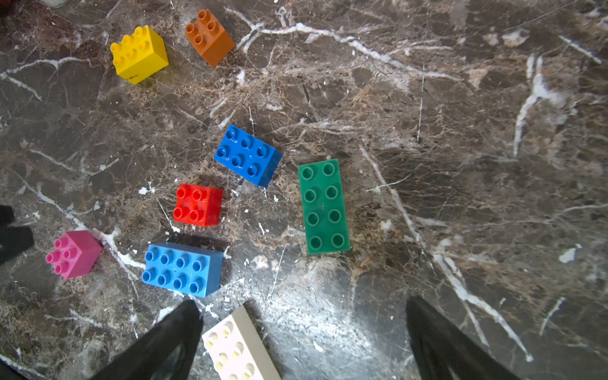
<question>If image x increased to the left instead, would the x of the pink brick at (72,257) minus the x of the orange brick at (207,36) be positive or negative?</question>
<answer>positive</answer>
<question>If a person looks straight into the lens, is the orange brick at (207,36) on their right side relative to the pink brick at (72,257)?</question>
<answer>no</answer>
